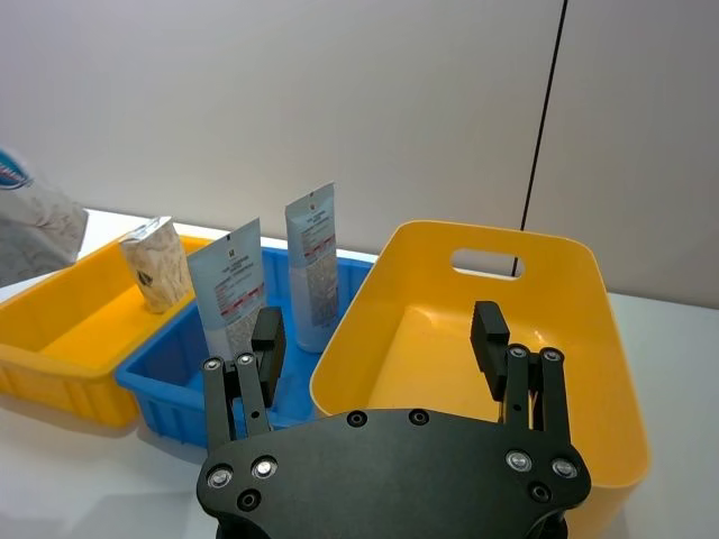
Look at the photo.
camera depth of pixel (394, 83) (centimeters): 49.7
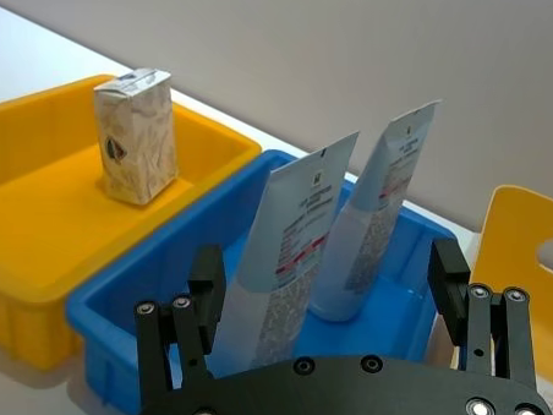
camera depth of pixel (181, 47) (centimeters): 62.1
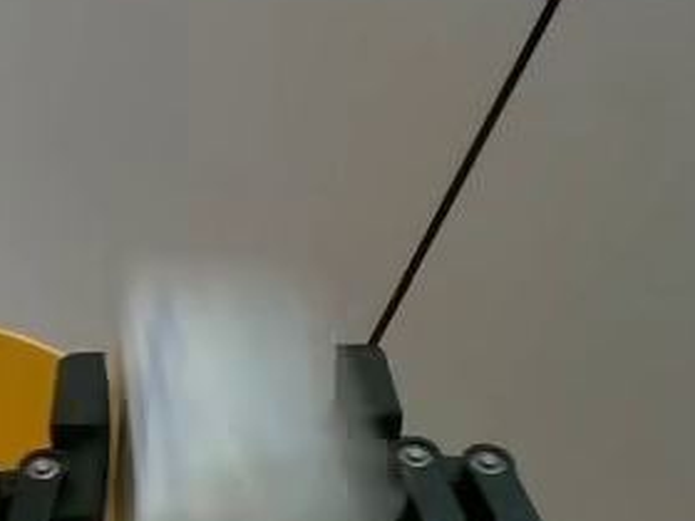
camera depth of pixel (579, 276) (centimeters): 38.7
